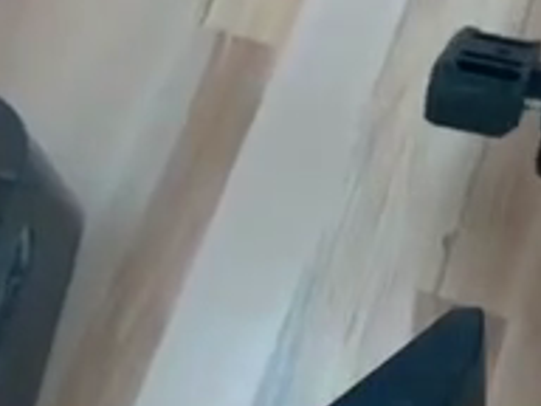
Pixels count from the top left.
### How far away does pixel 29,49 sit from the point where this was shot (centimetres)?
Roughly 43.9 centimeters.

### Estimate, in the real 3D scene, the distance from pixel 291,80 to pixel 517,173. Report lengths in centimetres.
Roughly 10.9 centimeters.

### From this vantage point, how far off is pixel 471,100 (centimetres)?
Roughly 30.7 centimeters.

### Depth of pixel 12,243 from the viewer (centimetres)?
Roughly 34.0 centimeters.

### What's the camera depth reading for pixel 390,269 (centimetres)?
Roughly 38.7 centimeters.

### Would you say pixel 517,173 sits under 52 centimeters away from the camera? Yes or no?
Yes.

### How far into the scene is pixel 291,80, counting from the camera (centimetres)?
Roughly 41.9 centimeters.

